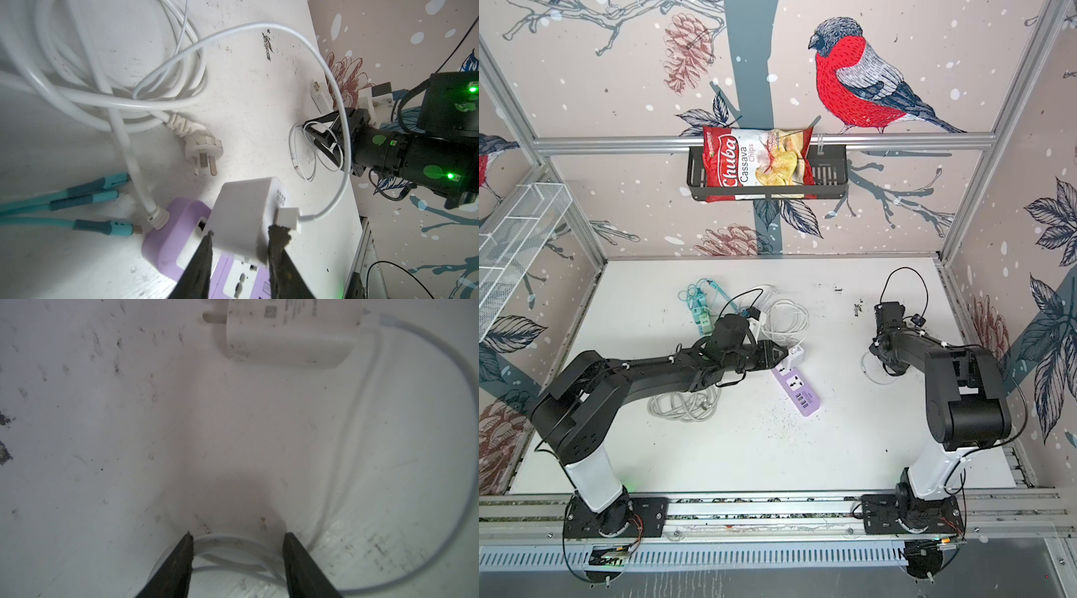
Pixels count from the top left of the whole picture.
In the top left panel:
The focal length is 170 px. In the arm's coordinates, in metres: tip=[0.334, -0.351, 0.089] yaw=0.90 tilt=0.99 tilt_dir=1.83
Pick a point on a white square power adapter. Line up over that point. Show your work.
White square power adapter: at (246, 212)
Going straight down, the gripper lands at: (233, 242)
Offset right in the image ~ 0.012 m
Offset up in the image ~ 0.014 m
Image right, in the arm's axes = (cos(yaw), sin(yaw)) = (cos(0.90), sin(0.90)) = (0.622, 0.783)
Image up, in the arm's axes = (-sin(yaw), cos(yaw)) = (-0.783, 0.622)
Move = offset right * image right + offset up * image up = 0.012 * (0.622, 0.783) + 0.014 * (-0.783, 0.622) = (-0.003, 0.018) m
Target = tip + move = (0.334, -0.351) + (-0.003, 0.018) = (0.331, -0.333) m
Distance to move = sqrt((-0.003)**2 + 0.018**2) = 0.018 m
Lined up before moving (within 0.02 m)? 0.018 < 0.02, so yes
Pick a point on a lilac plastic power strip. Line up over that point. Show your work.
Lilac plastic power strip: at (166, 248)
Going straight down, the gripper lands at: (233, 242)
Offset right in the image ~ -0.021 m
Offset up in the image ~ -0.008 m
Image right, in the arm's axes = (cos(yaw), sin(yaw)) = (cos(0.90), sin(0.90)) = (0.622, 0.783)
Image up, in the arm's axes = (-sin(yaw), cos(yaw)) = (-0.783, 0.622)
Move = offset right * image right + offset up * image up = -0.021 * (0.622, 0.783) + (-0.008) * (-0.783, 0.622) = (-0.007, -0.021) m
Target = tip + move = (0.334, -0.351) + (-0.007, -0.021) = (0.327, -0.372) m
Distance to move = sqrt((-0.007)**2 + (-0.021)**2) = 0.022 m
Lined up before moving (within 0.02 m)? 0.022 >= 0.02, so no
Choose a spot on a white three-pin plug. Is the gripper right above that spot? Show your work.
White three-pin plug: at (205, 150)
Going straight down, the gripper lands at: (233, 242)
Offset right in the image ~ 0.006 m (measured parallel to the ground, though from here the point appears left of the landing spot)
Offset up in the image ~ 0.060 m
Image right, in the arm's axes = (cos(yaw), sin(yaw)) = (cos(0.90), sin(0.90)) = (0.622, 0.783)
Image up, in the arm's axes = (-sin(yaw), cos(yaw)) = (-0.783, 0.622)
Move = offset right * image right + offset up * image up = 0.006 * (0.622, 0.783) + 0.060 * (-0.783, 0.622) = (-0.043, 0.042) m
Target = tip + move = (0.334, -0.351) + (-0.043, 0.042) = (0.291, -0.309) m
Distance to move = sqrt((-0.043)**2 + 0.042**2) = 0.060 m
Lined up (within 0.02 m)? 0.060 >= 0.02, so no
